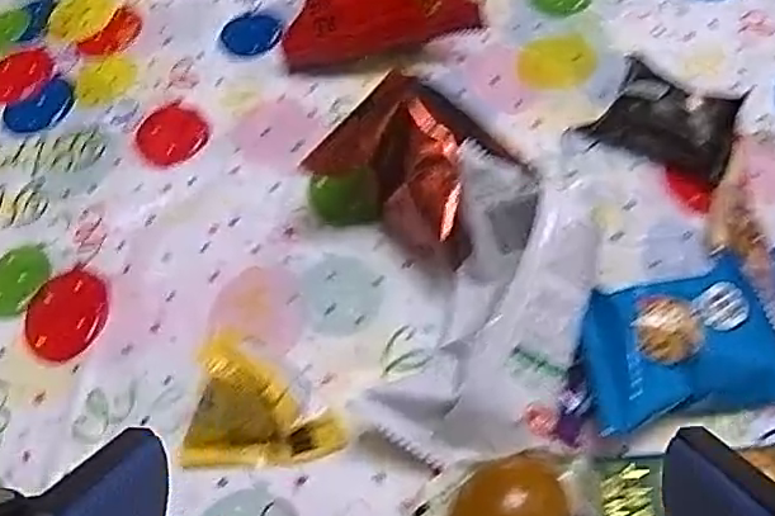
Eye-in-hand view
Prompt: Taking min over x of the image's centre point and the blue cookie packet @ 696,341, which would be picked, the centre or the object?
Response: The centre

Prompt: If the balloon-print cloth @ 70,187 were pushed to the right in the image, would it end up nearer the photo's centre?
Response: Yes

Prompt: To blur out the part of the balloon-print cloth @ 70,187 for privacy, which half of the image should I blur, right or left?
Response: Left

